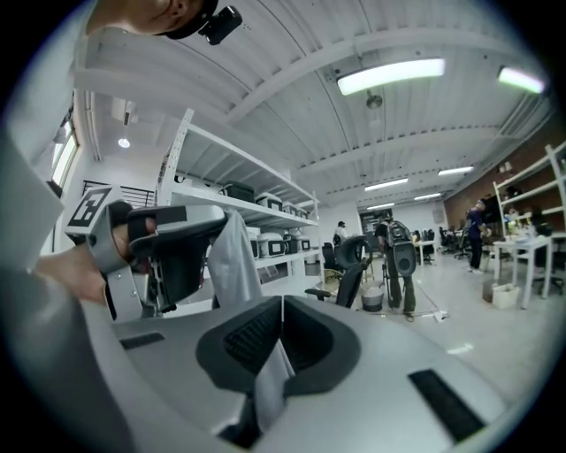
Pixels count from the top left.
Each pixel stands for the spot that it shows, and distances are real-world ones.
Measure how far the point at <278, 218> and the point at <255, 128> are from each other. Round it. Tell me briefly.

approx 1.5 m

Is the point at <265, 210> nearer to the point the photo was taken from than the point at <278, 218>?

yes

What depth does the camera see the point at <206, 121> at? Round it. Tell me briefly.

About 1.2 m.

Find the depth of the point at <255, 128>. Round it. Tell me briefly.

1.7 m, roughly.

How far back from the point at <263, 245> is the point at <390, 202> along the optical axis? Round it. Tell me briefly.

3.2 m more distance.

